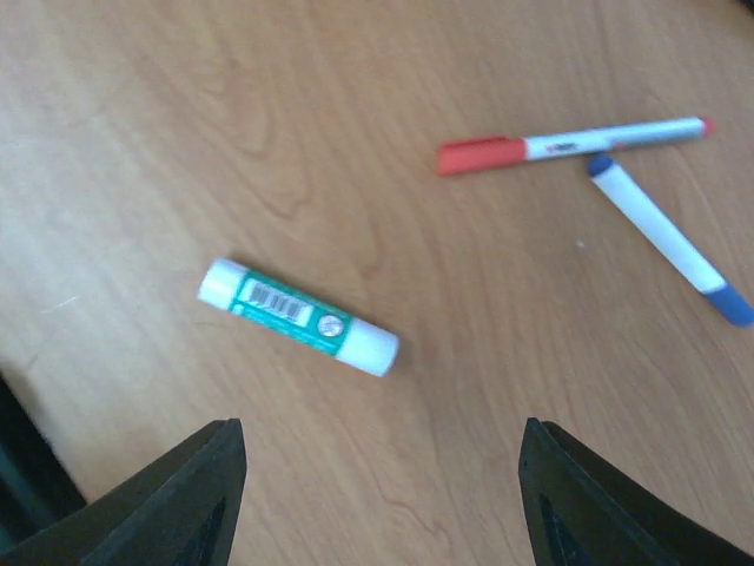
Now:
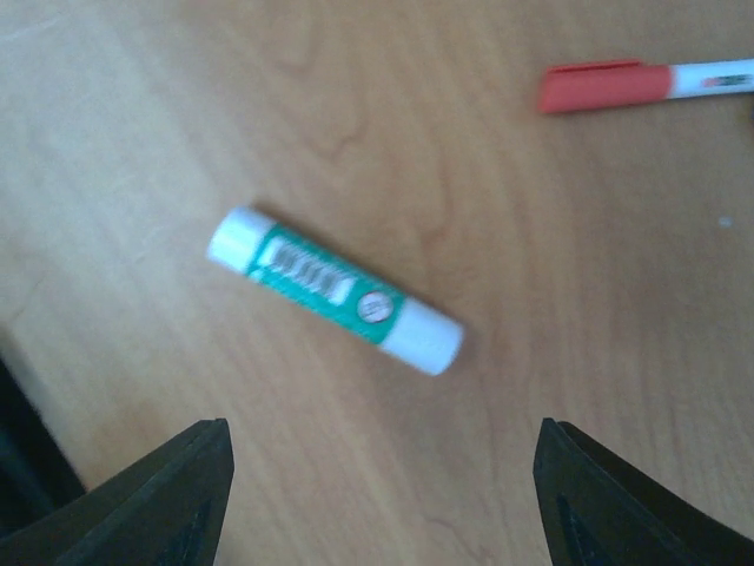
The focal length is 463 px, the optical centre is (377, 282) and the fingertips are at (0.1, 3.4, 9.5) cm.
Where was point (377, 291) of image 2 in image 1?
[331, 314]
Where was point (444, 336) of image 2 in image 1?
[385, 346]
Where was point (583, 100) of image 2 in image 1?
[467, 165]
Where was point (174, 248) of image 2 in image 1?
[168, 294]
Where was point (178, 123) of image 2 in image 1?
[167, 198]
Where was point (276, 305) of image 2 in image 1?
[252, 333]
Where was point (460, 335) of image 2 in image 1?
[396, 344]
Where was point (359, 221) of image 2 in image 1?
[313, 262]
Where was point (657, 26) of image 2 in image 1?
[513, 112]
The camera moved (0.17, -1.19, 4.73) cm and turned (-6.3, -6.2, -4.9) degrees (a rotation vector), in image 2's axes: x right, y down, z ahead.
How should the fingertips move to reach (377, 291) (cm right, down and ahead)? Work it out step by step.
In image 1: (331, 314)
Lens distortion: small
Corrected for the turn = (331, 314) rotated by (6.3, 6.2, 4.9) degrees = (381, 261)
Parallax in y = 261 - 291 = -30 px
Pixels from centre = 261 - 282 = -21 px
Depth = (focal length * move down - pixels from centre * move ahead) / parallax = (463 * (-1.19) - (-21) * 4.73) / (-30) = (-550.97 - (-99.33)) / (-30) = -451.64 / (-30) = 15.1 cm
Right of the camera = (x - centre x) * depth / focal length = (377 - 377) * 15.1 / 463 = 0.0 cm
Down from the camera = (y - centre y) * depth / focal length = (291 - 282) * 15.1 / 463 = 0.3 cm
From the fingertips = (right, down, depth) - fingertips = (0.0, 0.3, 15.1) - (0.1, 3.4, 9.5) = (-0.1, -3.1, 5.6) cm
Is that point where the fingertips would close? no
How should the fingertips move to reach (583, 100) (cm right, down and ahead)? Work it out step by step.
In image 1: (467, 165)
Lens distortion: small
Corrected for the turn = (467, 165) rotated by (6.3, 6.2, 4.9) degrees = (537, 116)
Parallax in x = 537 - 583 = -46 px
Pixels from centre = 537 - 377 = 160 px
Depth = (focal length * move right - pixels from centre * move ahead) / parallax = (463 * 0.17 - 160 * 4.73) / (-46) = (78.71 - 756.8) / (-46) = -678.09 / (-46) = 14.7 cm
Right of the camera = (x - centre x) * depth / focal length = (583 - 377) * 14.7 / 463 = 6.5 cm
Down from the camera = (y - centre y) * depth / focal length = (100 - 282) * 14.7 / 463 = -5.8 cm
From the fingertips = (right, down, depth) - fingertips = (6.5, -5.8, 14.7) - (0.1, 3.4, 9.5) = (6.4, -9.2, 5.2) cm
Is that point where the fingertips would close? no
